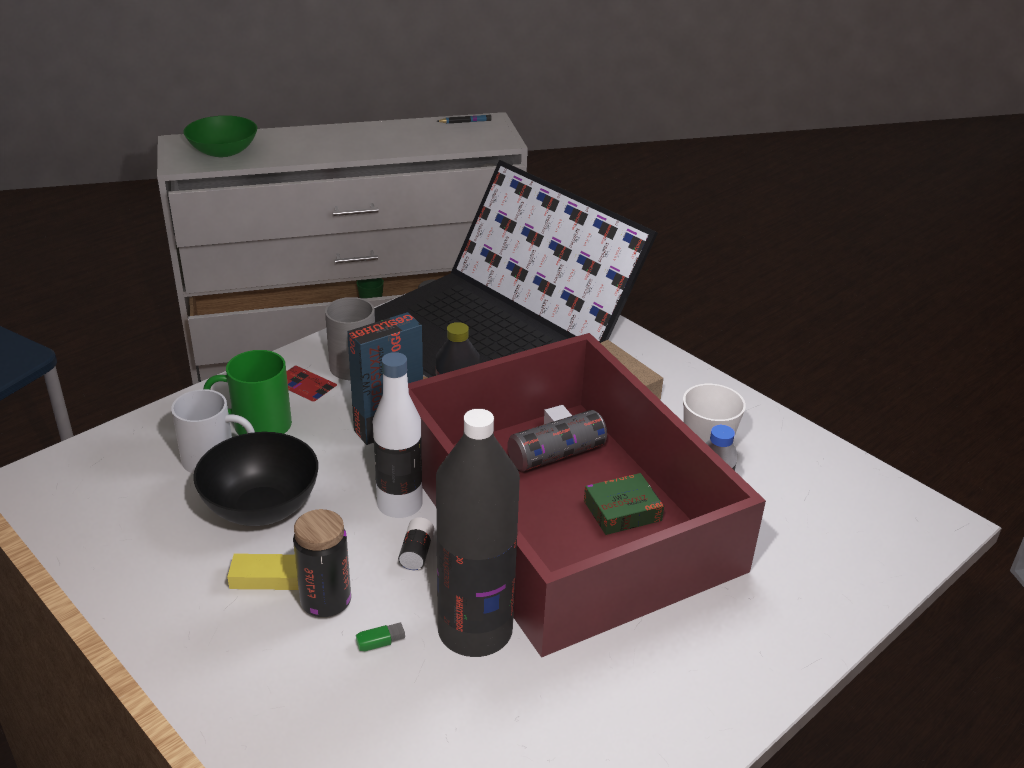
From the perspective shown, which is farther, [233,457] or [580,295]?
[580,295]

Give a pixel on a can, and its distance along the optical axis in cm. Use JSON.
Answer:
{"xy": [557, 440], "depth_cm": 150.9}

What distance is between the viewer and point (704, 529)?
1285mm

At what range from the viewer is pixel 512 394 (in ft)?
5.150

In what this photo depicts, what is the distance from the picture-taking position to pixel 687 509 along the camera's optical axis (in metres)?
1.456

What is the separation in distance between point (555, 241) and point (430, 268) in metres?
0.965

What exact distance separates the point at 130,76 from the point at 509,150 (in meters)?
1.924

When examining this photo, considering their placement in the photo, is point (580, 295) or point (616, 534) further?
point (580, 295)

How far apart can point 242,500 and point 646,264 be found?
8.111 ft

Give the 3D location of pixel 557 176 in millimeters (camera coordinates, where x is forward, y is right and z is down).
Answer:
(4253, 175, -796)

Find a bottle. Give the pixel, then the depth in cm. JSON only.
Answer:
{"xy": [397, 443], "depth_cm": 137.2}

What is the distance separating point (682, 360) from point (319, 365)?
0.570 m

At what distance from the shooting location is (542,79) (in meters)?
4.275

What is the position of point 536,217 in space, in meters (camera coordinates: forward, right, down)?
(1.836, 0.041, -0.276)

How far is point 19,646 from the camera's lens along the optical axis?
1271 millimetres

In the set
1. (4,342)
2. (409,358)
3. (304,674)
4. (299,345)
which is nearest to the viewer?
(304,674)

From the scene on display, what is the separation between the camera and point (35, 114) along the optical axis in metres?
3.891

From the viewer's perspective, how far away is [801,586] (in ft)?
4.490

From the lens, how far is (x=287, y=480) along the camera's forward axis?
1482mm
